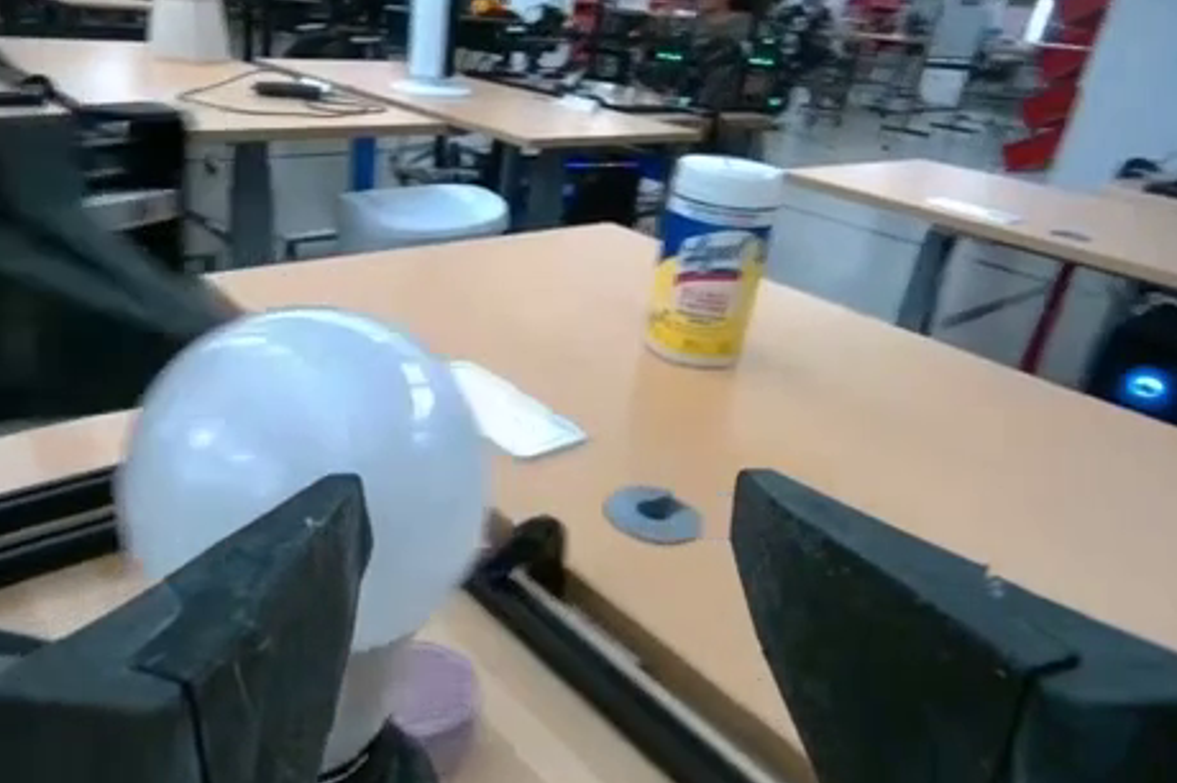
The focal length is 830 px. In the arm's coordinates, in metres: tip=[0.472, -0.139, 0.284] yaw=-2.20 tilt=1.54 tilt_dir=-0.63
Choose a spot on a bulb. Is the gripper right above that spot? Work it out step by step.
Bulb: pixel (292, 405)
Going straight down, the gripper lands: below the picture
Gap right in the picture: about -0.038 m
Gap up in the picture: about 0.020 m
Picture right, in the arm's axes = (cos(yaw), sin(yaw)) = (cos(-2.20), sin(-2.20)) = (-0.589, -0.808)
Picture up, in the arm's axes = (-sin(yaw), cos(yaw)) = (0.808, -0.589)
Move = gap right * picture right + gap up * picture up = -0.038 * (-0.589, -0.808) + 0.020 * (0.808, -0.589) = (0.039, 0.019) m
New position = tip + move = (0.472, -0.139) + (0.039, 0.019) = (0.511, -0.120) m
Length of the move = sqrt(0.039^2 + 0.019^2) = 0.043 m
Lined up (within 0.02 m)? 0.043 >= 0.02, so no
